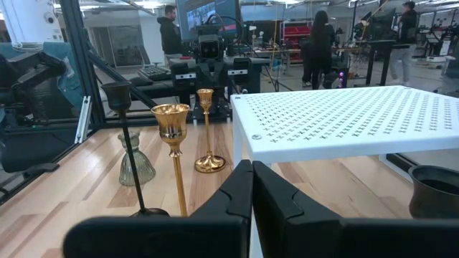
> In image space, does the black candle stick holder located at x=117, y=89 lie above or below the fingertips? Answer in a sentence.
In the image, the black candle stick holder located at x=117, y=89 is above the fingertips.
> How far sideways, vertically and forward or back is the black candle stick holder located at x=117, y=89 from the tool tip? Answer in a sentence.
5 in to the left, 0 in up and 6 in forward to get there.
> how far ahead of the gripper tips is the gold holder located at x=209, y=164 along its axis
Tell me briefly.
13 in forward.
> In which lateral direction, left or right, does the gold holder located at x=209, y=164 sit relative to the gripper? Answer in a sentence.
For the gold holder located at x=209, y=164, it's left.
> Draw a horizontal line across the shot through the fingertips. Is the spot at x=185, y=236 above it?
No.
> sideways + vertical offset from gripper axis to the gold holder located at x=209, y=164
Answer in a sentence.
The alignment correction needed for the gold holder located at x=209, y=164 in the gripper's frame is 2 in to the left and 7 in down.
